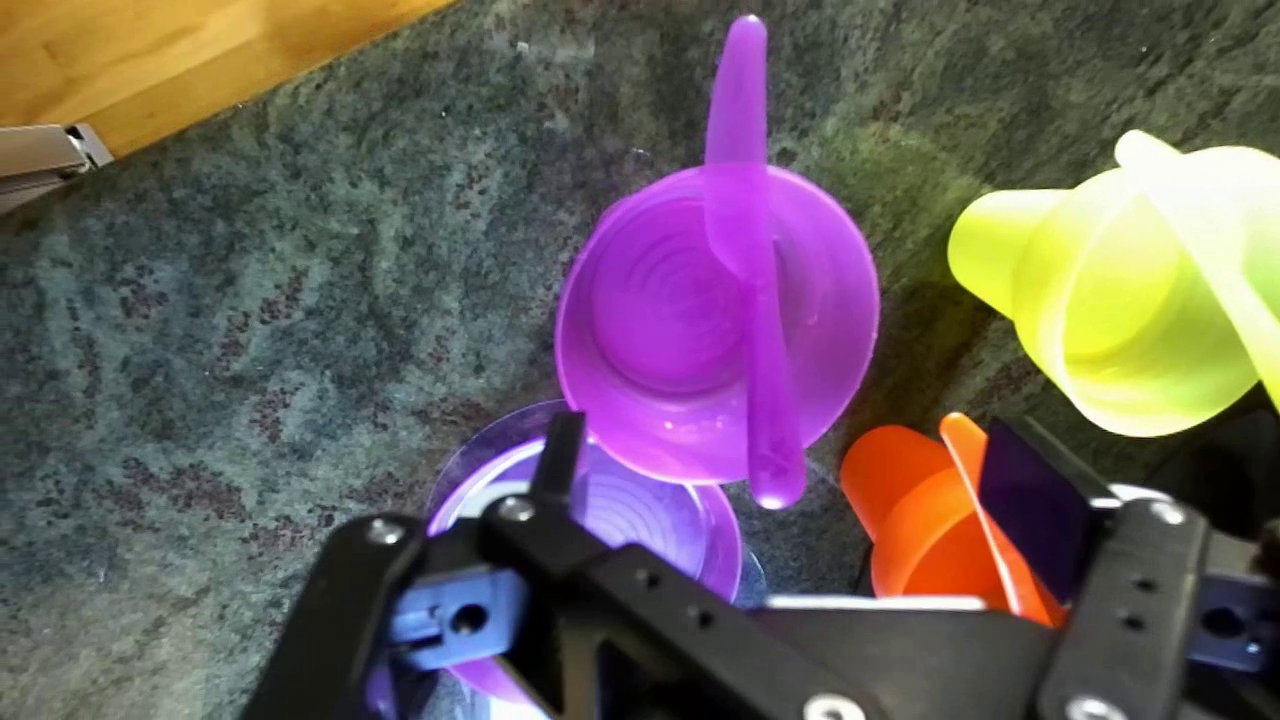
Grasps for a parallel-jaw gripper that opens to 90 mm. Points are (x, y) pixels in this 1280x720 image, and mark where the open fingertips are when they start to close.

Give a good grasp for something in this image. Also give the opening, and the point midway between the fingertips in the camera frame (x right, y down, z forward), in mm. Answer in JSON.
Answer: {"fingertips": [[419, 507], [556, 432]], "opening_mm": 85, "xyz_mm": [-85, 58, 397]}

